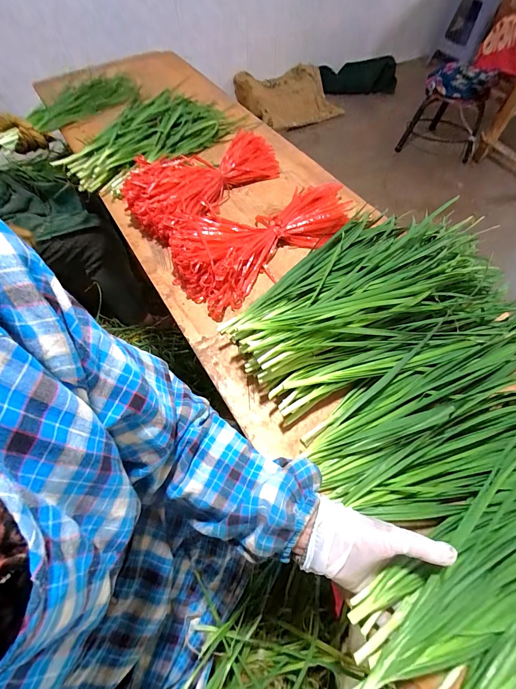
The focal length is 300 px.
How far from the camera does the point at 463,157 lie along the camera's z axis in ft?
5.109

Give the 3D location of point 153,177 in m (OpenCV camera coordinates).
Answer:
(-0.191, -0.304, 0.544)

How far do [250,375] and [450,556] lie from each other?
287 millimetres

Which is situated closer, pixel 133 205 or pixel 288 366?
pixel 288 366

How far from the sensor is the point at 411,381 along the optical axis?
1.343 ft

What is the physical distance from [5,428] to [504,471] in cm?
47.8

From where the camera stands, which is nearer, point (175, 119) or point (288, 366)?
point (288, 366)

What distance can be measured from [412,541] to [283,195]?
1.995ft

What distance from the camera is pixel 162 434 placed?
0.263m

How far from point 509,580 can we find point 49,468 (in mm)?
426

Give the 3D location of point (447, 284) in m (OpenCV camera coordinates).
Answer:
(0.284, -0.090, 0.447)

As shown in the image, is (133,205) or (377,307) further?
(133,205)

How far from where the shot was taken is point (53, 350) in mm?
182

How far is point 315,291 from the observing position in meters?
0.433

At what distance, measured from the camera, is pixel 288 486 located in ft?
0.938

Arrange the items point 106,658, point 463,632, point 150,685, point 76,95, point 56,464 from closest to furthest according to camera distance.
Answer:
point 56,464, point 463,632, point 106,658, point 150,685, point 76,95

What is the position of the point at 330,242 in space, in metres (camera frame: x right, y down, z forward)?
(0.127, -0.180, 0.524)

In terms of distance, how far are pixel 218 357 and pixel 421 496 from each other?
0.311m

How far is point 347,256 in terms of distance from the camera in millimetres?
488

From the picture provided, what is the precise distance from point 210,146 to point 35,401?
2.335ft

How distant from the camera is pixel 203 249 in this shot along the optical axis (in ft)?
1.602

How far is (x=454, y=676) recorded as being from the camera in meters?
0.282

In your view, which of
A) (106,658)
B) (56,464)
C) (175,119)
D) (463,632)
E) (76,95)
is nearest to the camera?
(56,464)
